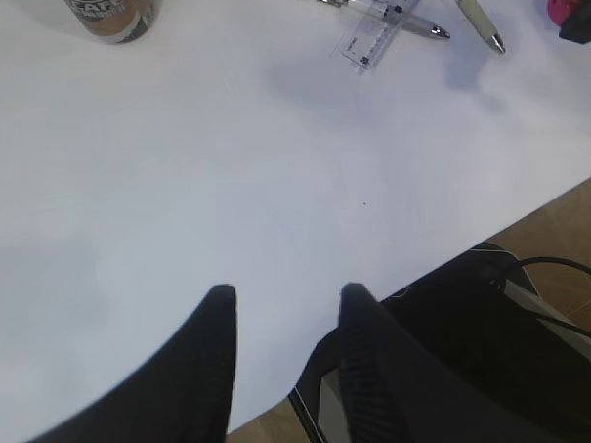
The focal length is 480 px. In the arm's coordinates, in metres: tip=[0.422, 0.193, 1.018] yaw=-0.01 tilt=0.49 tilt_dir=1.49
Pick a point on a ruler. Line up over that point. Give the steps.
Ruler: pixel (363, 46)
Where the gripper would land: (270, 272)
Error right in the picture ≈ 0.073 m
Error up in the picture ≈ 0.180 m
Picture right, in the arm's axes = (cos(yaw), sin(yaw)) = (cos(-0.01), sin(-0.01)) = (1.000, -0.010)
Picture up, in the arm's axes = (-sin(yaw), cos(yaw)) = (0.010, 1.000)
Move = error right * picture right + error up * picture up = 0.073 * (1.000, -0.010) + 0.180 * (0.010, 1.000) = (0.075, 0.179) m
Target = tip + move = (0.422, 0.193) + (0.075, 0.179) = (0.497, 0.372) m
Distance to move = sqrt(0.075^2 + 0.179^2) = 0.194 m
Already lined up (within 0.02 m)? 0.194 >= 0.02, so no
